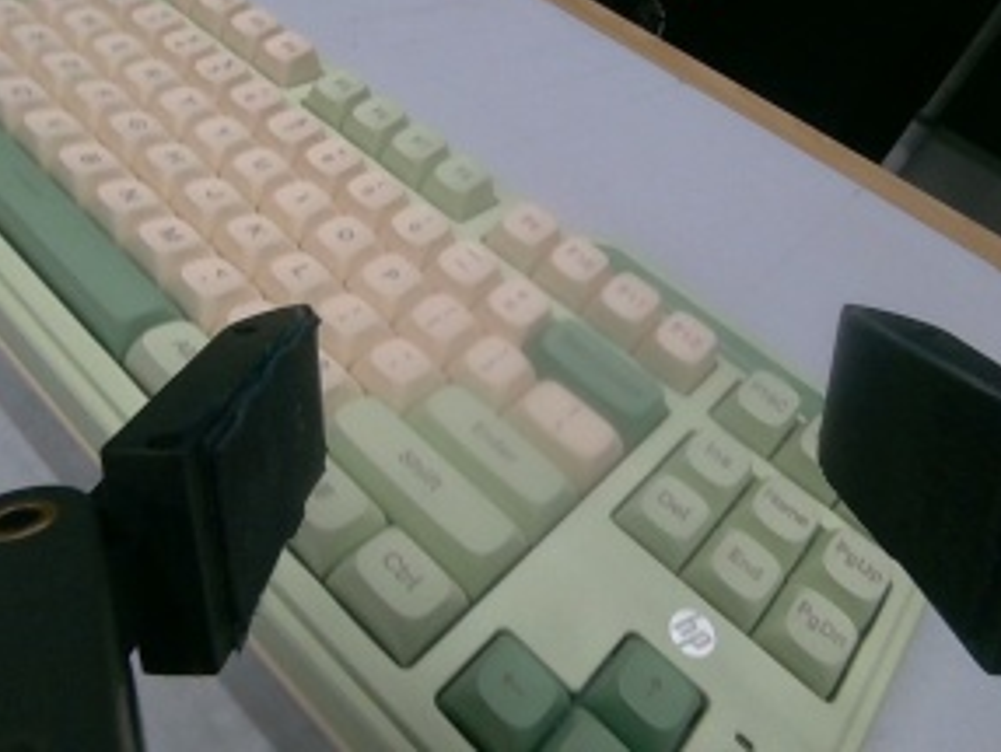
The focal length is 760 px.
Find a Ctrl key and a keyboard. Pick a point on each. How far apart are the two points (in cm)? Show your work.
Ctrl key: at (393, 585), depth: about 14.2 cm
Keyboard: at (582, 575), depth: about 16.0 cm
Difference across the image: about 3.7 cm
Depth difference = 16.0 - 14.2 = 1.8 cm
Straight-line distance = sqrt(difference across the image^2 + depth difference^2) = sqrt(3.7^2 + 1.8^2) = 4.1 cm
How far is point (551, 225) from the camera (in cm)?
22.5
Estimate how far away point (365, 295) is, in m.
0.200
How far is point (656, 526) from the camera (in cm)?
16.8
